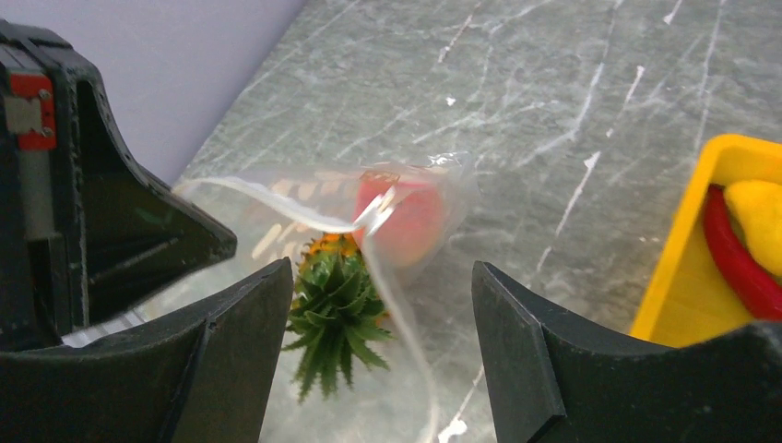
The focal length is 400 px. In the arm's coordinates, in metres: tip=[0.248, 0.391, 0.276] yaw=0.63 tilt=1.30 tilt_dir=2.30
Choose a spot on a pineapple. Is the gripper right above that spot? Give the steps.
Pineapple: at (337, 309)
Where the gripper would land: (486, 344)
Offset right in the picture ≈ -0.081 m
Offset up in the picture ≈ 0.012 m
Picture right, in the arm's axes = (cos(yaw), sin(yaw)) = (cos(0.63), sin(0.63)) = (0.808, 0.589)
Picture up, in the arm's axes = (-sin(yaw), cos(yaw)) = (-0.589, 0.808)
Move = offset right × picture right + offset up × picture up = -0.081 × (0.808, 0.589) + 0.012 × (-0.589, 0.808) = (-0.073, -0.038) m
New position = tip + move = (0.248, 0.391) + (-0.073, -0.038) = (0.175, 0.353) m
Length of the move = √((-0.073)² + (-0.038)²) = 0.082 m
Lined up (within 0.02 m)? 0.082 ≥ 0.02, so no
